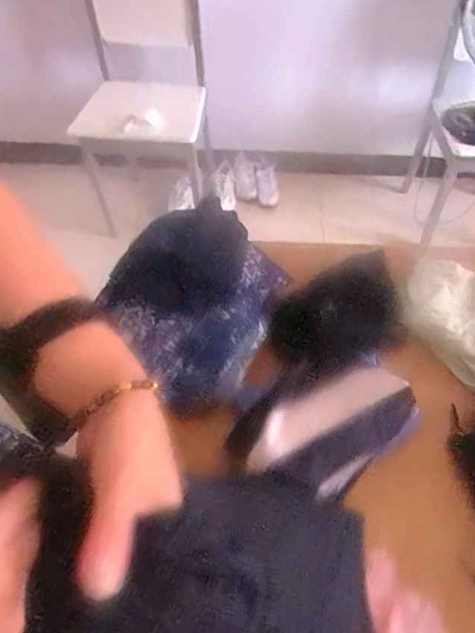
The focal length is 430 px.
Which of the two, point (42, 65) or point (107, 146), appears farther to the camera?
point (42, 65)

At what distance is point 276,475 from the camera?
1.769 feet

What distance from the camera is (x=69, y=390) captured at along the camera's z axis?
0.272m

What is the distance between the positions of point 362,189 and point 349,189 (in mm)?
84

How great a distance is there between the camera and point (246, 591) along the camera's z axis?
0.393 meters

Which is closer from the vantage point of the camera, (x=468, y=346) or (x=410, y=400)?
(x=410, y=400)

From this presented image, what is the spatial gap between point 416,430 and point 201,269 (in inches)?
16.98

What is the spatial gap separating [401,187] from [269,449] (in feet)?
5.886

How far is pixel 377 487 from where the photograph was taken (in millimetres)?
620

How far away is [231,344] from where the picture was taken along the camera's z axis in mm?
644

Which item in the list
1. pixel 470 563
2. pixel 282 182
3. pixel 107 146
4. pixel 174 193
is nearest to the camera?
pixel 470 563

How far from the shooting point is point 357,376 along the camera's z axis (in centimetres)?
63.5

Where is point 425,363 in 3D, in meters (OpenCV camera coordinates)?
(0.330, 0.084, 0.720)

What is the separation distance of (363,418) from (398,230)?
5.786 ft

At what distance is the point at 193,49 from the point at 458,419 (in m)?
1.594

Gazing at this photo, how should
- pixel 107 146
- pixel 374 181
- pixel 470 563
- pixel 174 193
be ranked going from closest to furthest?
pixel 470 563
pixel 107 146
pixel 174 193
pixel 374 181

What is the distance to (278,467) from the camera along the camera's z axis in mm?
550

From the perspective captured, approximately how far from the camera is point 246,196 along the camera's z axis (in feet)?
6.628

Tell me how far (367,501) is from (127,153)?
1525 mm

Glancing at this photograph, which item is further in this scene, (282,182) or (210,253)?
(282,182)

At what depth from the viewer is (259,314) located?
69.1 cm

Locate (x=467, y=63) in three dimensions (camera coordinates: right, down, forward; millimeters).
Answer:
(776, -831, 1522)

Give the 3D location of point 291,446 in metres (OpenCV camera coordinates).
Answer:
(0.074, 0.183, 0.569)
